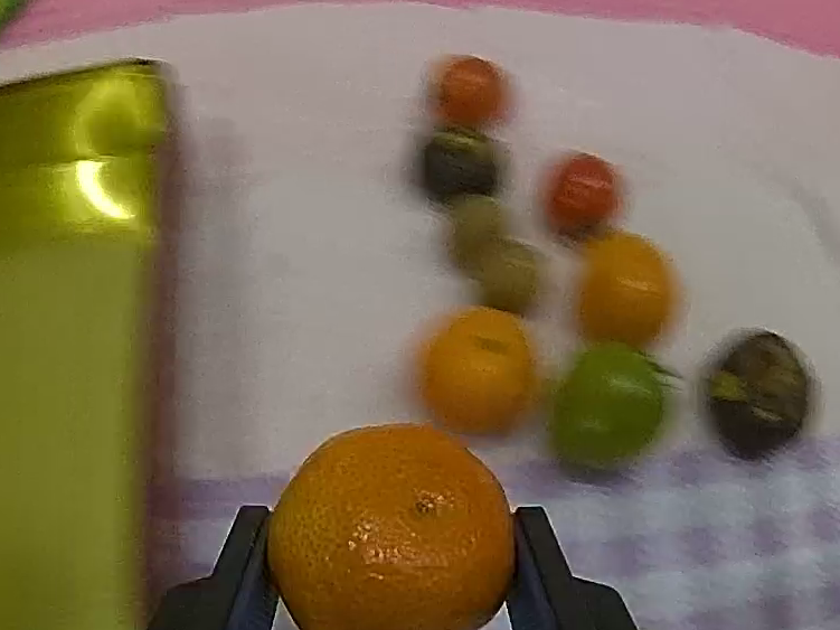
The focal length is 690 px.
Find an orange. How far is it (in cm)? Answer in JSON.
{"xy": [387, 539], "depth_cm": 10.0}
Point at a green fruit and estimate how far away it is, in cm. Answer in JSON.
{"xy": [611, 403], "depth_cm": 18.6}
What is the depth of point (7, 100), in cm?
22.9
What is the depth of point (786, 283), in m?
0.247
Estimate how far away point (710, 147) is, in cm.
28.3
